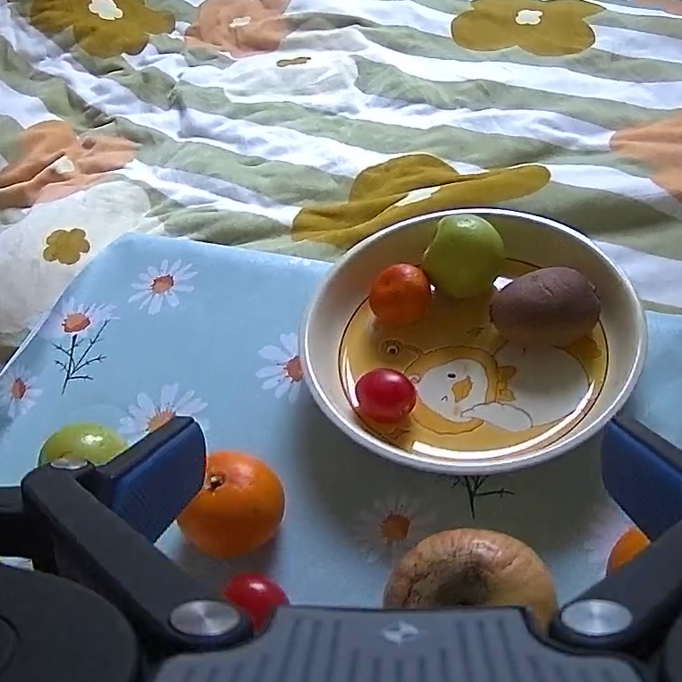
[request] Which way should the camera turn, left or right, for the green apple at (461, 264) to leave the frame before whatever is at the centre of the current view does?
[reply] left
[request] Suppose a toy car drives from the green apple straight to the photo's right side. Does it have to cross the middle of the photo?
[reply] no
